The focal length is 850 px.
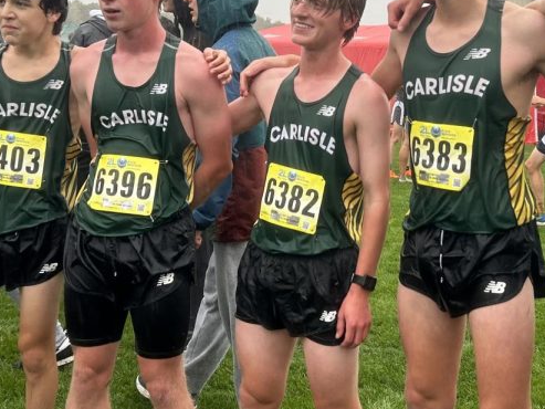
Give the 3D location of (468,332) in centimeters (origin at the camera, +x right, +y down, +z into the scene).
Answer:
(156, 101, 677)

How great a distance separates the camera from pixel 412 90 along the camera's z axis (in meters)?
3.01

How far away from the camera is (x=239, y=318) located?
3.36 meters

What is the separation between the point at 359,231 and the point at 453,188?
0.48 metres

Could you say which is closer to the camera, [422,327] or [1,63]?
[422,327]

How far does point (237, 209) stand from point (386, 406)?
1692mm

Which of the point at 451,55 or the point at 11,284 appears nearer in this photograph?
the point at 451,55

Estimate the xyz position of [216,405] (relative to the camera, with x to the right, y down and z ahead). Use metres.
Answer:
(-0.32, 1.18, 5.23)

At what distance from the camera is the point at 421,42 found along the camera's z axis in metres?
3.05

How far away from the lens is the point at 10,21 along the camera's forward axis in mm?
3672

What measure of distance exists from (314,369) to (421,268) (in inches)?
22.5

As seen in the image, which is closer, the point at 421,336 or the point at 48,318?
the point at 421,336

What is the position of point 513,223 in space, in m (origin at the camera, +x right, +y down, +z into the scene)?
(0.82, 0.07, 2.87)

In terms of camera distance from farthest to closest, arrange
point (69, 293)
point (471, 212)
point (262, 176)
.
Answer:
point (262, 176) → point (69, 293) → point (471, 212)

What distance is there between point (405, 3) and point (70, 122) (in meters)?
1.56

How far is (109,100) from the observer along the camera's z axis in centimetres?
348

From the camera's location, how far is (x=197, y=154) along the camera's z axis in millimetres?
3998

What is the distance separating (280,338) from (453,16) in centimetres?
137

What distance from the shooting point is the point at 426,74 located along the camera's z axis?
117 inches

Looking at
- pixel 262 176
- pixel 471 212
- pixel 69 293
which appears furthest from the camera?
pixel 262 176

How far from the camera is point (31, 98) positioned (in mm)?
3706

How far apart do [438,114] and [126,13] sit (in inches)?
52.4

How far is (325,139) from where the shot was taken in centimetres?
313
